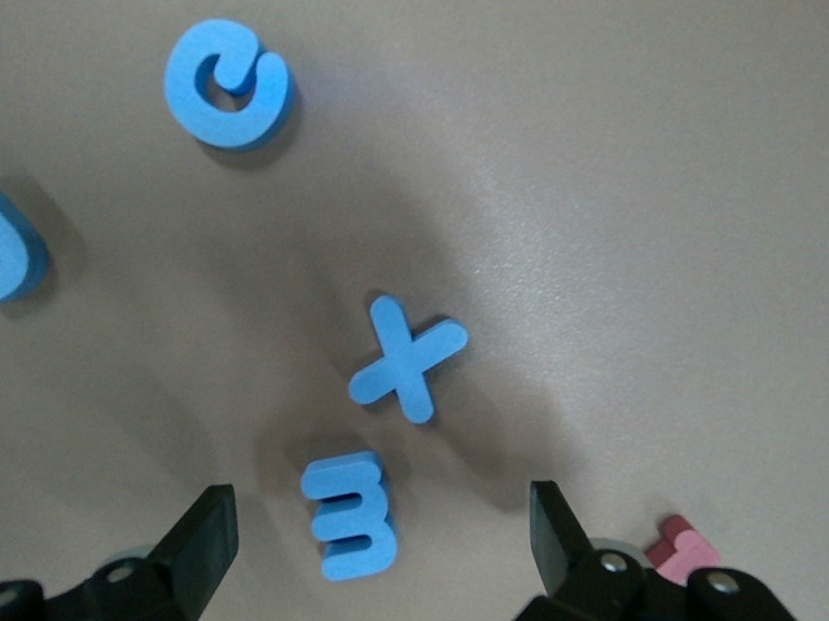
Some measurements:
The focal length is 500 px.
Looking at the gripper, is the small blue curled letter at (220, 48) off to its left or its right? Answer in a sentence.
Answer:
That's left.
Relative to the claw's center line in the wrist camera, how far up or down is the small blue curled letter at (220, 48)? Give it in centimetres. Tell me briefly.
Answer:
Estimate: 13.2 centimeters up.
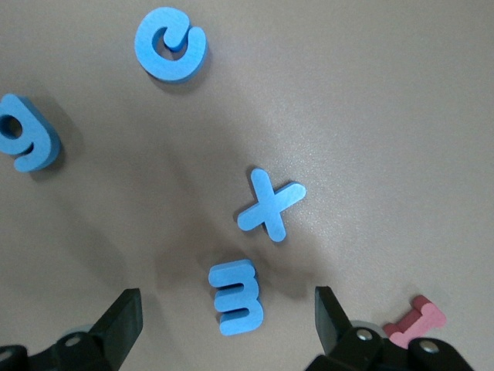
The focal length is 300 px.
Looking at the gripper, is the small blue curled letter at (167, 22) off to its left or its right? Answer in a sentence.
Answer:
That's left.
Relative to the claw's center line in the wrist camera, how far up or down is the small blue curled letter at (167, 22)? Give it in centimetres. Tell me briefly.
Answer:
Estimate: 13.6 centimeters up.
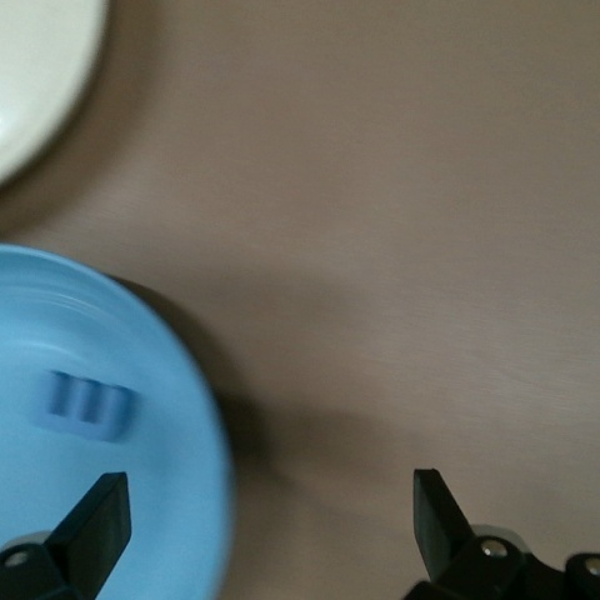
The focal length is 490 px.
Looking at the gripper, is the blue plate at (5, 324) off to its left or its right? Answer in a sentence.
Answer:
That's left.
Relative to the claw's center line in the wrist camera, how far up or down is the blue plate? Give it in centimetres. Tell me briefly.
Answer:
Estimate: 4.5 centimeters up.
